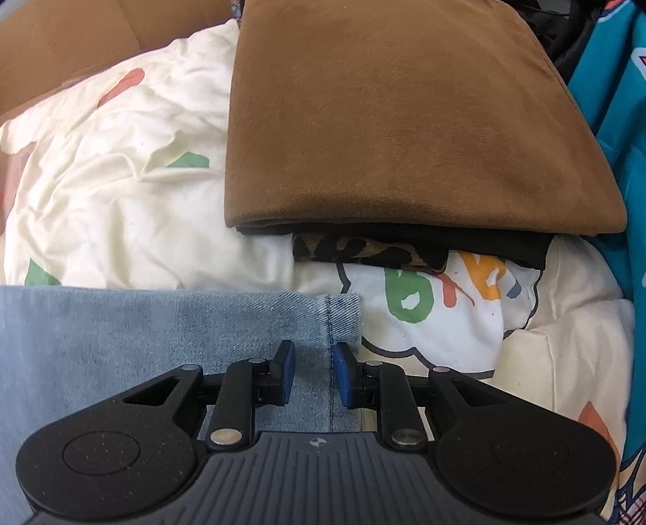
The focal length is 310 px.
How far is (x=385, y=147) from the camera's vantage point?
147 millimetres

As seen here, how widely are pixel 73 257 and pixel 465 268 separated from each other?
11.39 inches

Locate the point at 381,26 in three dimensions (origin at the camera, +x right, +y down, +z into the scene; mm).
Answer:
(37, -154, 156)

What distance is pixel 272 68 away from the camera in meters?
0.149

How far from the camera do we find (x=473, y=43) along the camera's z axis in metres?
0.165

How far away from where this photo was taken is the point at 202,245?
18.5 centimetres

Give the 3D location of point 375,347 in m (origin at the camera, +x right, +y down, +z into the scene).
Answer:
(0.029, 0.048, 0.168)

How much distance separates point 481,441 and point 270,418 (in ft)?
0.356

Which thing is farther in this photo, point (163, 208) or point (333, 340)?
point (163, 208)

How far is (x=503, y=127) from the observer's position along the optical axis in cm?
15.3

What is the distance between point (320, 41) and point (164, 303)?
0.598 ft

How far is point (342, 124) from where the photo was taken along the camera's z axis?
14.6cm

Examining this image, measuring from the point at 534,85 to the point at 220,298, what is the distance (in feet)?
0.904

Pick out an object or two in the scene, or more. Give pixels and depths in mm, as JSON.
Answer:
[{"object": "jeans", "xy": [157, 346], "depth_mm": 157}]

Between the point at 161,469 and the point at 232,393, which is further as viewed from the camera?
the point at 232,393

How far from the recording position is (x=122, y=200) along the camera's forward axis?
0.664 feet

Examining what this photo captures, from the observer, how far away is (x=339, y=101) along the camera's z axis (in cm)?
14.8

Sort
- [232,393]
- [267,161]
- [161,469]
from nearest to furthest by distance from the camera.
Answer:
[161,469] < [232,393] < [267,161]
